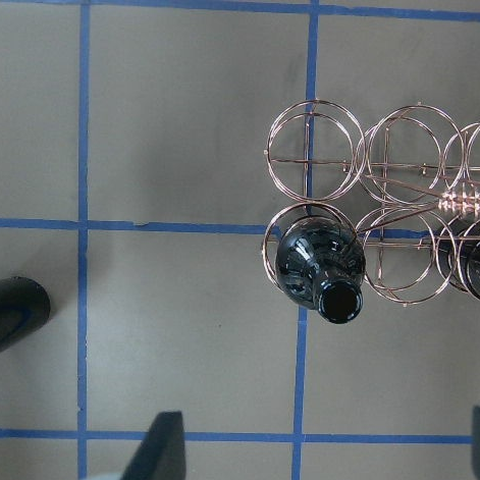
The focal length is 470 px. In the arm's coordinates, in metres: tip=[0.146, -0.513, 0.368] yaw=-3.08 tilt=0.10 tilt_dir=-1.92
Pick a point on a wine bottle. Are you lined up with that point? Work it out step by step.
Wine bottle: at (320, 255)
Spot straight below the gripper: (289, 288)
Offset right in the picture ≈ 0.019 m
Offset up in the picture ≈ 0.045 m
Picture right, in the arm's axes = (cos(yaw), sin(yaw)) = (cos(-3.08), sin(-3.08)) = (-0.998, -0.062)
Picture up, in the arm's axes = (-sin(yaw), cos(yaw)) = (0.062, -0.998)
Move = offset right * picture right + offset up * picture up = 0.019 * (-0.998, -0.062) + 0.045 * (0.062, -0.998) = (-0.016, -0.046) m
New position = tip + move = (0.146, -0.513) + (-0.016, -0.046) = (0.130, -0.559) m
Length of the move = sqrt((-0.016)^2 + (-0.046)^2) = 0.049 m
Lined up (within 0.02 m)? 0.049 >= 0.02, so no
